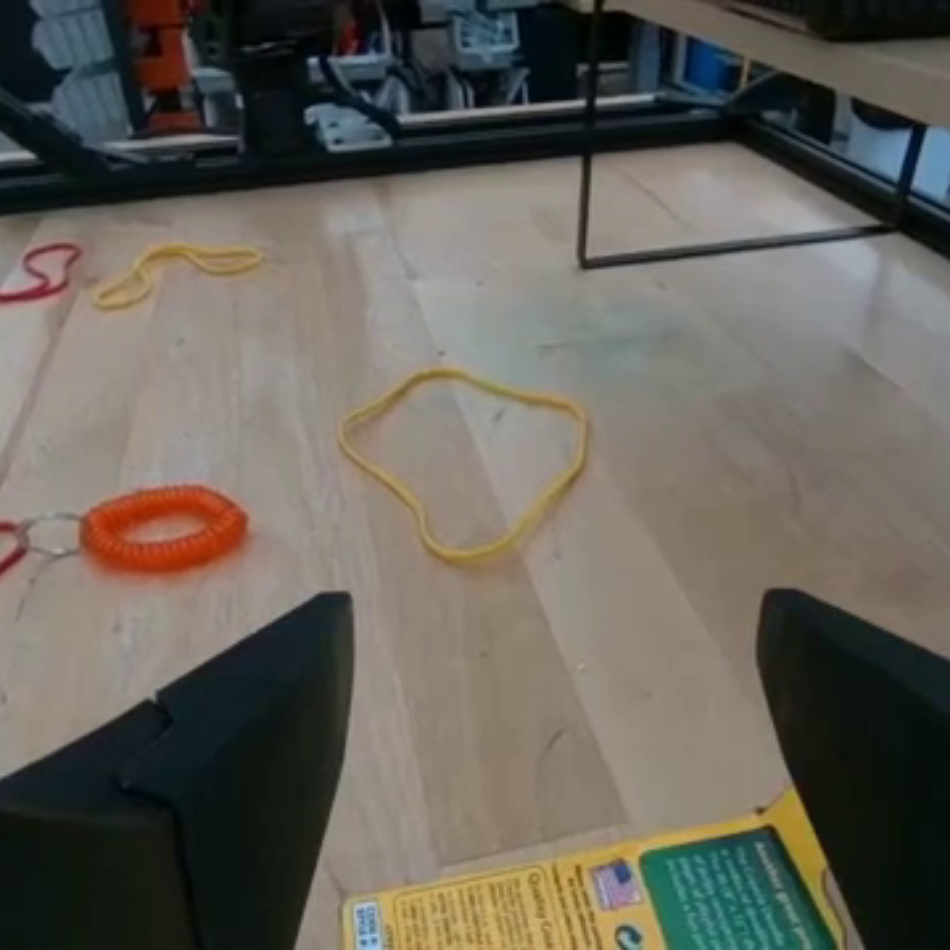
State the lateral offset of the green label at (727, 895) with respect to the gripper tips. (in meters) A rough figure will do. 0.04 metres right.
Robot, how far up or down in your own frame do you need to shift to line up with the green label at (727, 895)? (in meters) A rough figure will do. 0.09 metres down.
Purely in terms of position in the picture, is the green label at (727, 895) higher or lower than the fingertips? Lower.
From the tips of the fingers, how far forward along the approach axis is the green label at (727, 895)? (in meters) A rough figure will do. 0.05 metres.
